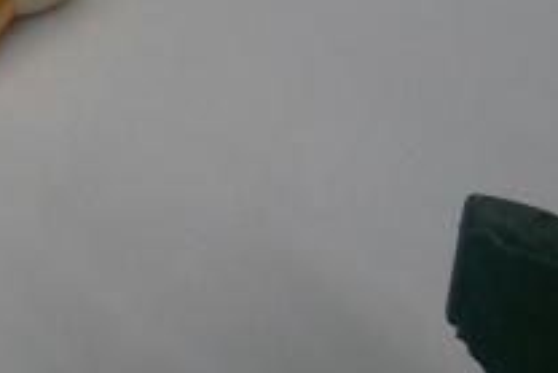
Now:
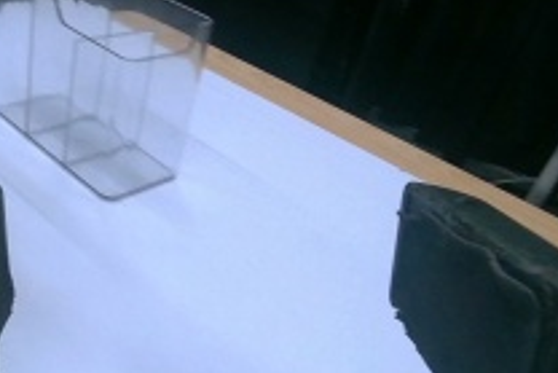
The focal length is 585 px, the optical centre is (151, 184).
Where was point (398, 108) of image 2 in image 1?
out of view
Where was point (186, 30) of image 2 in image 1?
out of view
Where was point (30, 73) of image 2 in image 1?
out of view
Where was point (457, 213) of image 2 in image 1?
on the gripper
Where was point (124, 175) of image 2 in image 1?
out of view
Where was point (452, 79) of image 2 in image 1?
out of view
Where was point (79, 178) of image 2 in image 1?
out of view
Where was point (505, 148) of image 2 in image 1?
out of view
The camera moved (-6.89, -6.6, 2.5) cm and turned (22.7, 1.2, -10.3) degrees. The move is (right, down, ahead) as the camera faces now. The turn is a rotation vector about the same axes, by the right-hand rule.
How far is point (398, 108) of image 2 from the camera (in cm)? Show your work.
Same point in image 1: out of view, so can't triangulate
Depth ≈ 201.1 cm
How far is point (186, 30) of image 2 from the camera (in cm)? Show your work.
Same point in image 1: out of view, so can't triangulate
Depth ≈ 32.8 cm
